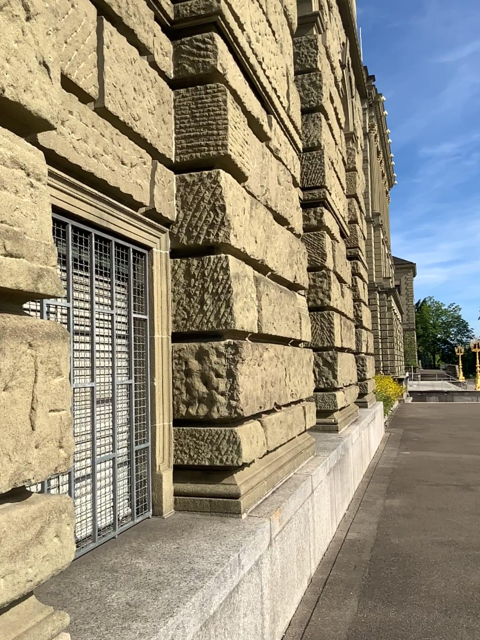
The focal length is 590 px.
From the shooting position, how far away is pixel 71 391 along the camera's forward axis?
280 cm

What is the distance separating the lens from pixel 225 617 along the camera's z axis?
2.51 m

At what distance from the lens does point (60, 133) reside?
7.67 ft

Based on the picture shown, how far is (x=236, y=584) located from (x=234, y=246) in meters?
1.92

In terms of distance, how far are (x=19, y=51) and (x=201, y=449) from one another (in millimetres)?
2323

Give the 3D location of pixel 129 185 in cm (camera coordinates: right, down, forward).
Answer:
(-58, -70, 305)

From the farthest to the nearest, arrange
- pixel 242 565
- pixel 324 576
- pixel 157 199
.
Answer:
pixel 324 576 → pixel 157 199 → pixel 242 565

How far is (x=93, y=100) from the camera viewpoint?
2.48m

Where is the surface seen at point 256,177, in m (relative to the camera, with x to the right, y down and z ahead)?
(0.11, -1.01, 4.18)

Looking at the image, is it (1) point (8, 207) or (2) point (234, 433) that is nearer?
(1) point (8, 207)

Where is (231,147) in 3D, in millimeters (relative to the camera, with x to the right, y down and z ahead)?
(-56, -1089, 3712)

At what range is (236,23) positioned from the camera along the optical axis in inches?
156

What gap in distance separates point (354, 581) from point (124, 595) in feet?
7.81

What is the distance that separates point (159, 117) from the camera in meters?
3.35

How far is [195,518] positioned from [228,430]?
51 cm

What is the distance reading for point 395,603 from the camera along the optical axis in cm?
366

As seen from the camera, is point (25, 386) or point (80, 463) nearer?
point (25, 386)

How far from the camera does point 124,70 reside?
296 cm

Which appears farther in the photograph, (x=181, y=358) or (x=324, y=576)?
(x=324, y=576)

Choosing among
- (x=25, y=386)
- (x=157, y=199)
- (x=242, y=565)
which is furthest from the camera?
(x=157, y=199)

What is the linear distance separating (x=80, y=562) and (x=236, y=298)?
170 centimetres

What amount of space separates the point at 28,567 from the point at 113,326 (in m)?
1.84

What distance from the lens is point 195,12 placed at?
3520mm
